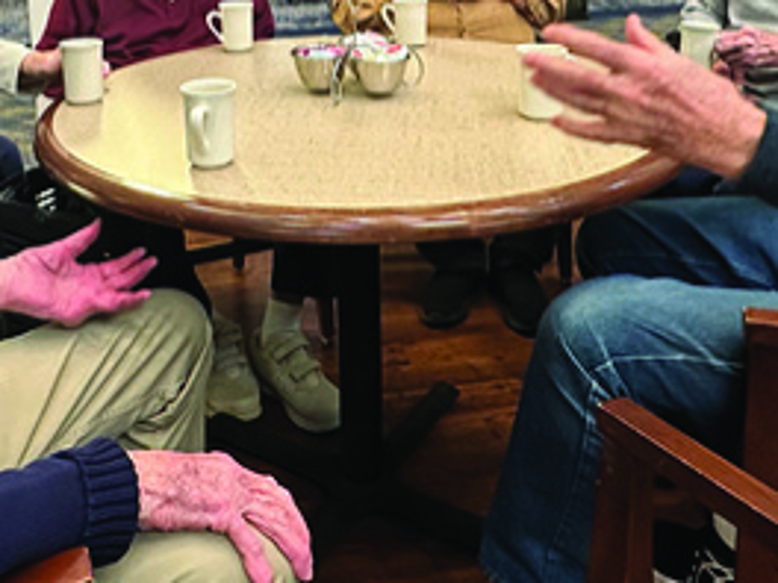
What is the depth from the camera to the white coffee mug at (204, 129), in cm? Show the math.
Edges: (207, 78), (207, 169)
Physical size across the line of sight: about 11.5 cm
Apparent size = 169 - 78 = 91 px
Focal length: about 1090 px
Distance = focal length * physical size / apparent size = 1090 * 11.5 / 91 = 137.7 cm
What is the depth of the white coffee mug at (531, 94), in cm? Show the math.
Edges: (541, 43), (540, 122)
Physical size across the line of sight: about 11.4 cm
Apparent size = sqrt((541 - 540)^2 + (122 - 43)^2) = 79 px
Distance = focal length * physical size / apparent size = 1090 * 11.4 / 79 = 157.3 cm
